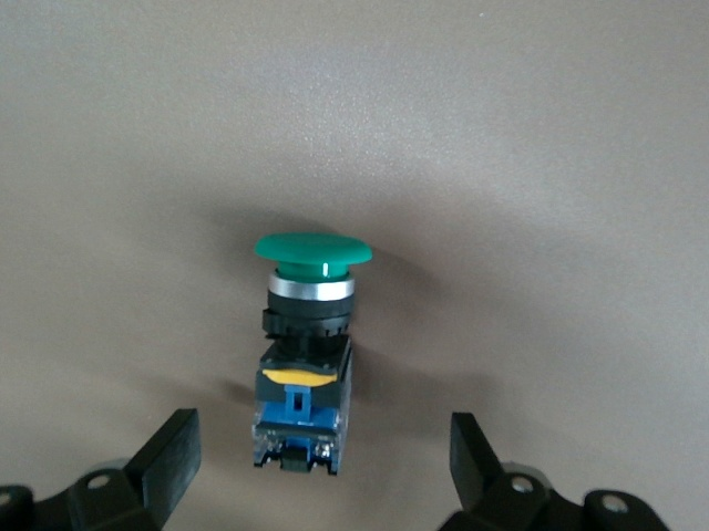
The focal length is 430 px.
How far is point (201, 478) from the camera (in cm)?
18.3
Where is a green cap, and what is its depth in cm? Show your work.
Pixel: (308, 257)
Opposite edges: (263, 257), (371, 257)
Span in pixels = 371 - 263 = 108 px
True span ≈ 3.4 cm
Distance from the camera = focal length · true span / span in pixels = 430 · 3.4 / 108 = 13.5 cm
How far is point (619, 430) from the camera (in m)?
0.17
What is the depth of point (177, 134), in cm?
15.9
